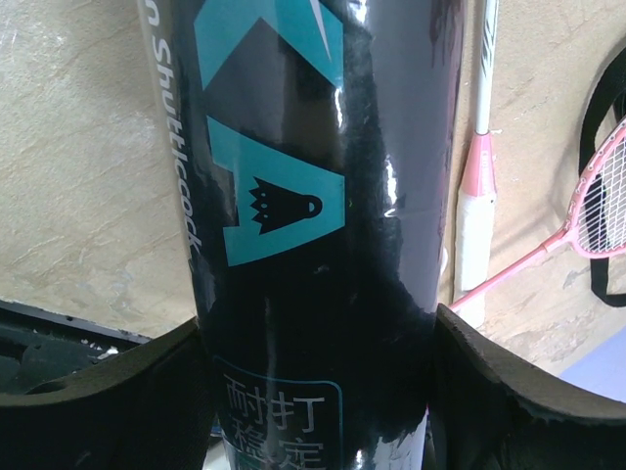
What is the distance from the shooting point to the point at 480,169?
0.247 meters

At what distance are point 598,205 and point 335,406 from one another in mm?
310

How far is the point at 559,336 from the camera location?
1.873 ft

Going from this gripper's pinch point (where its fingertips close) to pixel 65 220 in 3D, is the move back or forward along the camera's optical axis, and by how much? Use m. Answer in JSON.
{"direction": "forward", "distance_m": 0.050}

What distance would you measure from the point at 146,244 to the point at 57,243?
0.122 feet

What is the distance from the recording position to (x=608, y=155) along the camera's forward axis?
0.867 ft

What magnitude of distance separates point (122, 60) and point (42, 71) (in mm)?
26

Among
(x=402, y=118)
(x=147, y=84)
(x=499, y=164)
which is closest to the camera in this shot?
(x=402, y=118)

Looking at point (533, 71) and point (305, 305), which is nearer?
point (305, 305)

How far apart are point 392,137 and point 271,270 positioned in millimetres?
36

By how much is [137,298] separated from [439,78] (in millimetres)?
214

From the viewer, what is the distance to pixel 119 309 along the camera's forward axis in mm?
245

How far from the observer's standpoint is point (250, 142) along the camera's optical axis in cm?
7.8

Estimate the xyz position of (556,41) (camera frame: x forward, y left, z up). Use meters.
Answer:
(0.224, -0.138, 0.110)

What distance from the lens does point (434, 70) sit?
0.259ft

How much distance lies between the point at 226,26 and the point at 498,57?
0.643 ft

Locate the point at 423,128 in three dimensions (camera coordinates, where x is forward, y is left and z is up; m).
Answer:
(0.082, -0.022, 0.021)

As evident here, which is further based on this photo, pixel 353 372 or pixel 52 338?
pixel 52 338

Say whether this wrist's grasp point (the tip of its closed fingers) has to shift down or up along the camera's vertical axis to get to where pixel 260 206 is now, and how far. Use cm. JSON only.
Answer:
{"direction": "up", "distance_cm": 3.2}

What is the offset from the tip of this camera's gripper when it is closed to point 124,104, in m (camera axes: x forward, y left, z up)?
(0.026, 0.082, 0.078)

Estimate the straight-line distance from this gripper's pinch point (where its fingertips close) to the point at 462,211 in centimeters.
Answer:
16.4

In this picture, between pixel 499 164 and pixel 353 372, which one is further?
pixel 499 164

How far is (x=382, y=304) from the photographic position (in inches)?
3.61

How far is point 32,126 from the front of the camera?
16.9 centimetres

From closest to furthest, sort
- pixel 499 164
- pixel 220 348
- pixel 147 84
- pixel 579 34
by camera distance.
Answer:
pixel 220 348
pixel 147 84
pixel 579 34
pixel 499 164

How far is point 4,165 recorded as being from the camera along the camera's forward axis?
0.175m

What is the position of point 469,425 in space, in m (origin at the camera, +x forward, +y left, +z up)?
(0.097, -0.038, -0.046)
